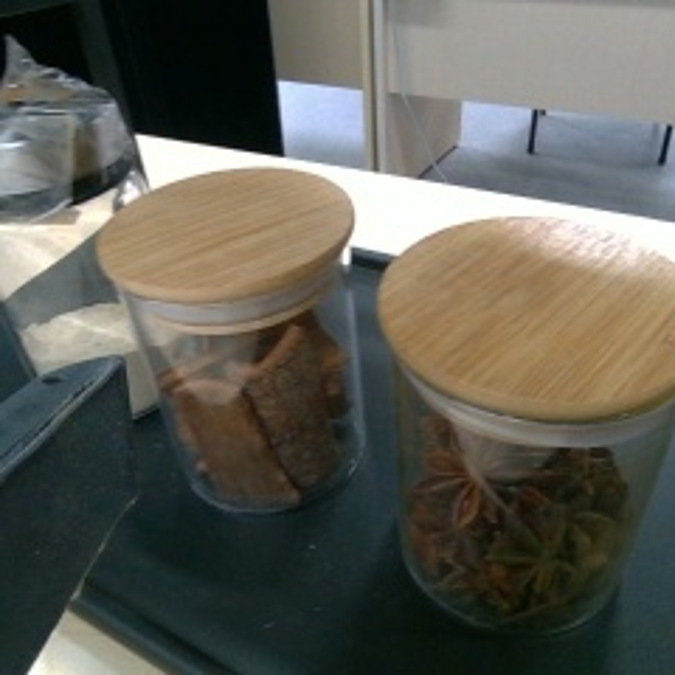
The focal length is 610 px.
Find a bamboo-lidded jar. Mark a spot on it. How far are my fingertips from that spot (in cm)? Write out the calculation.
Where the fingertips would meet: pixel (404, 385), depth ≈ 11.2 cm
Bamboo-lidded jar: pixel (544, 319), depth ≈ 12.3 cm
Forward = object depth - fingertip depth = 12.3 - 11.2 = 1.1 cm
Right of the fingertips ≈ 2.9 cm
Down from the fingertips ≈ -1.2 cm
Distance = √(forward² + right² + down²) = √(1.1² + 2.9² + (-1.2)²) = 3.3 cm
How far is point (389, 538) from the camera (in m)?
0.184
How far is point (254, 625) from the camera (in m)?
0.165
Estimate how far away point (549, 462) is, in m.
0.118
